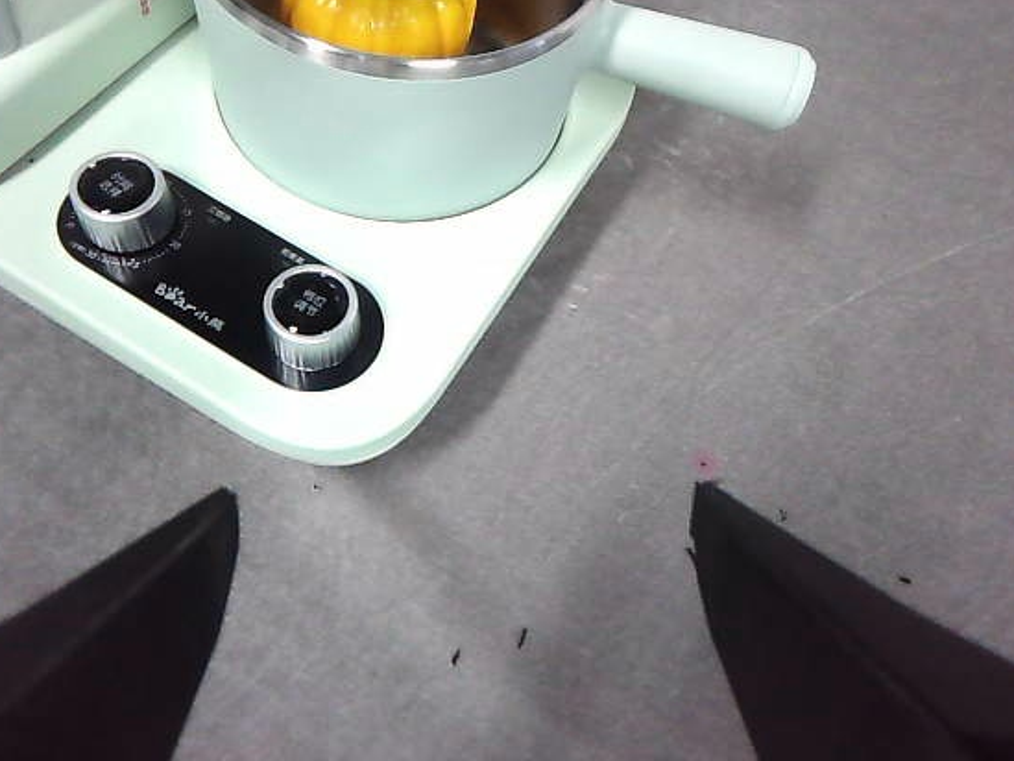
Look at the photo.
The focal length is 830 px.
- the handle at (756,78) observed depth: 31 cm
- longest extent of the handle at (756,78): 8 cm
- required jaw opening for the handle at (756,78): 3 cm
